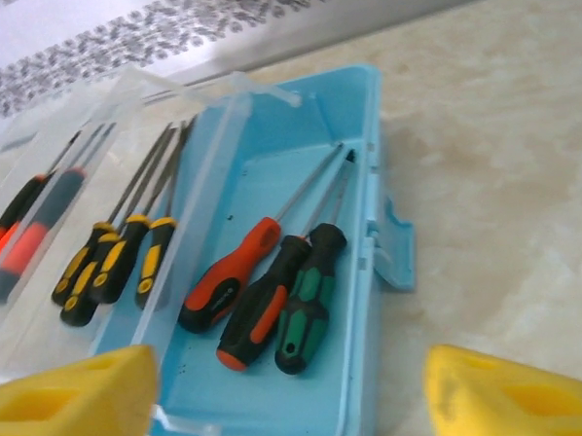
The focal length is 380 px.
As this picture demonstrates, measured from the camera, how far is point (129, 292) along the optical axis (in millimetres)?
232

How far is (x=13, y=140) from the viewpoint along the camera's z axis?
2.215ft

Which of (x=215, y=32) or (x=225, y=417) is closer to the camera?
(x=225, y=417)

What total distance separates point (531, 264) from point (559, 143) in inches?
3.97

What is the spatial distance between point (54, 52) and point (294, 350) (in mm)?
562

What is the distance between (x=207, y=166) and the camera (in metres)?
0.24

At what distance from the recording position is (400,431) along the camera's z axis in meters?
0.20

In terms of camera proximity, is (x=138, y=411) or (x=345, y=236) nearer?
(x=138, y=411)

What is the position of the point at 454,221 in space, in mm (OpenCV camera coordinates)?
(112, 2, 263)

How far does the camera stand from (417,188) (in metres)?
0.29

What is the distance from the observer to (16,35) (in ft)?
1.73

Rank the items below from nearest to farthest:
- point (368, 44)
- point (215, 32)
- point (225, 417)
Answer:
point (225, 417), point (368, 44), point (215, 32)

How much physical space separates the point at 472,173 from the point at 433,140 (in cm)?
4.8

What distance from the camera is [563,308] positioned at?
207mm

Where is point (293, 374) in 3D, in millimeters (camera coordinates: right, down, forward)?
(1, 93, 226)

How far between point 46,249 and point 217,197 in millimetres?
106

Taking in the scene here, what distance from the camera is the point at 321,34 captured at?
0.49 m

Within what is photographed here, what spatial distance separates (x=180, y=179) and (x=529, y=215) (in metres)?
0.24

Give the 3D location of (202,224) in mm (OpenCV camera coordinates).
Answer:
(-54, 4, 235)

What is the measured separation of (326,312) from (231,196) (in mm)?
163

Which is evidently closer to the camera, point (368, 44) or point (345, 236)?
point (345, 236)

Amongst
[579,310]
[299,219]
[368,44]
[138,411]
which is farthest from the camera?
[368,44]

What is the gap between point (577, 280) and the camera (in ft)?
0.70
